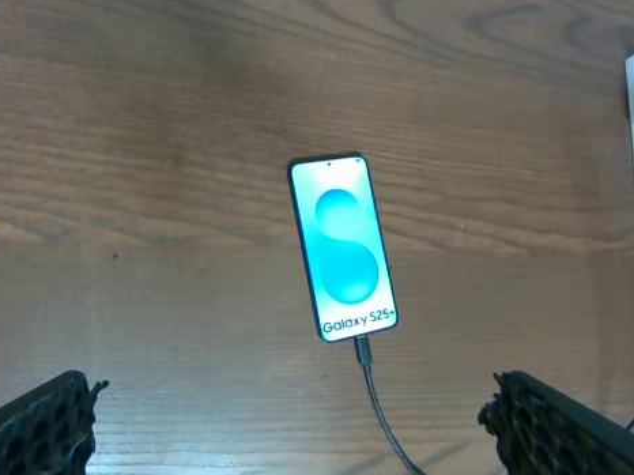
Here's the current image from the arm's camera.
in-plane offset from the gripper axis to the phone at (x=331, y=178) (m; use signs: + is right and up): 0.036, -0.051
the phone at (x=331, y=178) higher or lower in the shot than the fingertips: higher
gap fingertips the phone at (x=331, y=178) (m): 0.311
